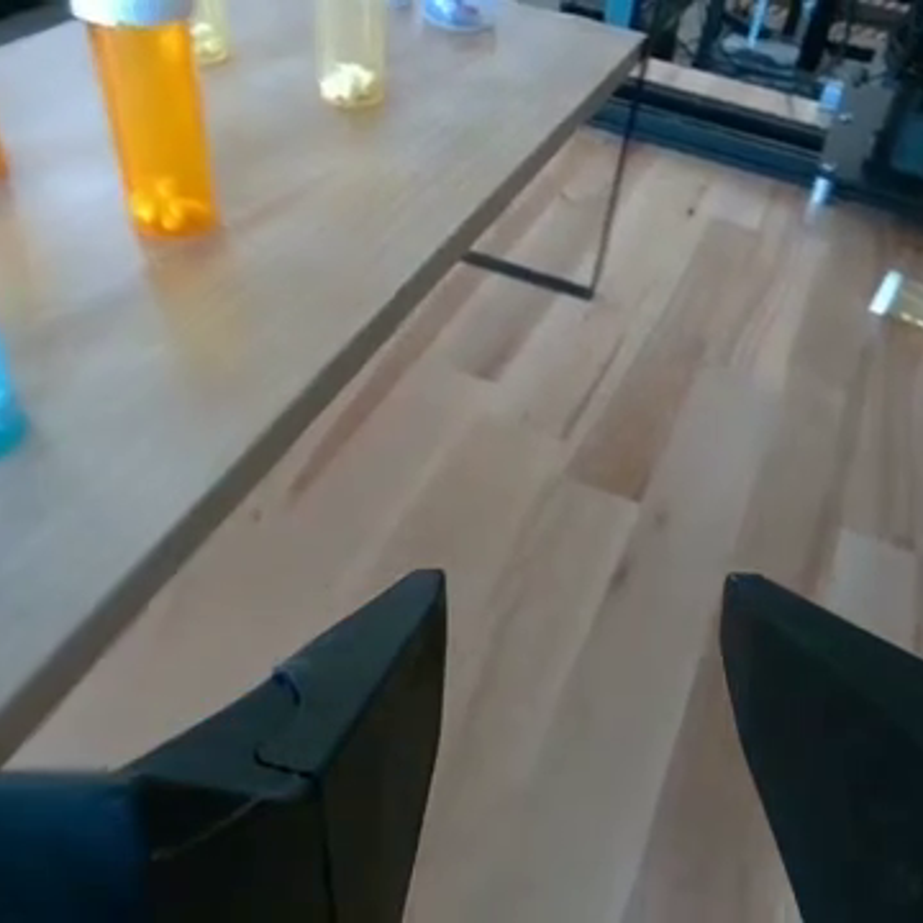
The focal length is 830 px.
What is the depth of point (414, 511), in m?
0.365
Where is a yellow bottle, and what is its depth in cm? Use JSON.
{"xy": [349, 52], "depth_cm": 29.3}
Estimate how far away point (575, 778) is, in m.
0.288
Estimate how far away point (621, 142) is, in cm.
65.6
